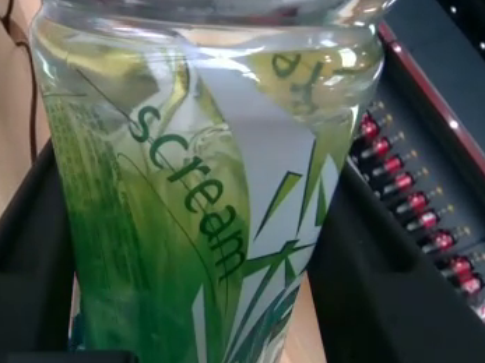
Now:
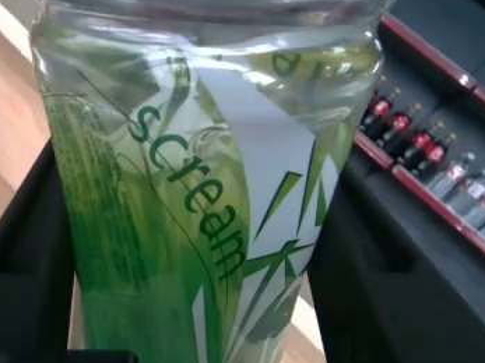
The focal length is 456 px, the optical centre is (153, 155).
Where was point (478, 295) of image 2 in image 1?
out of view
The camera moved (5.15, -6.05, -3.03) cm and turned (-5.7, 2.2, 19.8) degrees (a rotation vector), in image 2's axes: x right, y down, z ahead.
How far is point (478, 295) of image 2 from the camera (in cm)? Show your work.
In image 1: out of view, so can't triangulate
Depth ≈ 163.7 cm
